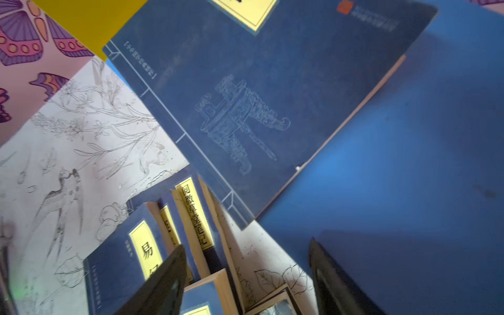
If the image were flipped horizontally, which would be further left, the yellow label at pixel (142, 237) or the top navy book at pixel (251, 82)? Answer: the top navy book
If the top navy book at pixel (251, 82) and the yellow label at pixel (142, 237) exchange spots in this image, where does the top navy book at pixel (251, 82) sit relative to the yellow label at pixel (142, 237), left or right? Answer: left
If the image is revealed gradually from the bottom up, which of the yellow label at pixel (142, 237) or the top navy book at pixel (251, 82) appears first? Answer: the yellow label
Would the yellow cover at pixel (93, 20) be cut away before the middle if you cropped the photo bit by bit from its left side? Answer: yes
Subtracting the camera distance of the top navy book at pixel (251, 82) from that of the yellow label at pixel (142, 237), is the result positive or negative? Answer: positive
